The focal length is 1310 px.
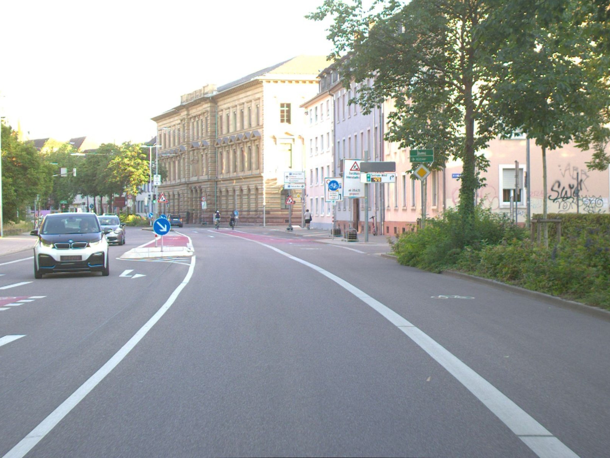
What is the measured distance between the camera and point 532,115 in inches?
1070

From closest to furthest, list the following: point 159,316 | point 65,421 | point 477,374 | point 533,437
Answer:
1. point 533,437
2. point 65,421
3. point 477,374
4. point 159,316

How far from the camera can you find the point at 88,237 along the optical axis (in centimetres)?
3159

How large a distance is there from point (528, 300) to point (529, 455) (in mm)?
15487

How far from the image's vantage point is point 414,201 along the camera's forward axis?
76077mm

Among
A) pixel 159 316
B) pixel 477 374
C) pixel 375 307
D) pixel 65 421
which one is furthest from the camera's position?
pixel 375 307

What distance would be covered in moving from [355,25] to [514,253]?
841 cm

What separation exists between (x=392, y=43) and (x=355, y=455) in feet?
91.5

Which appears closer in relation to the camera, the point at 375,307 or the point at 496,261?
the point at 375,307

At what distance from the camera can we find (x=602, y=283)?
21631 millimetres

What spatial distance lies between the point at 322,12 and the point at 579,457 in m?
27.2

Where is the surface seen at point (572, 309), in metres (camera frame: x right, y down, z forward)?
(4.39, 1.31, 21.41)

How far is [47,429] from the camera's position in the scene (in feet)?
29.8

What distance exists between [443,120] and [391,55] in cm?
951

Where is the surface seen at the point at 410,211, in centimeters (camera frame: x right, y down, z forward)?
(626, -105, 7740)

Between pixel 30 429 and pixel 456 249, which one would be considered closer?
pixel 30 429

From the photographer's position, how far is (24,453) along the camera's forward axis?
27.1ft

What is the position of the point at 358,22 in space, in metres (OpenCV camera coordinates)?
(1.43, -5.45, 34.69)

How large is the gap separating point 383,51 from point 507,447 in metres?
27.6

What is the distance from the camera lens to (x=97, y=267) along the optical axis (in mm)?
31867

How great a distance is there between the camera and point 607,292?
20759 mm

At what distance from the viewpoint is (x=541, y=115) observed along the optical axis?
92.3 ft
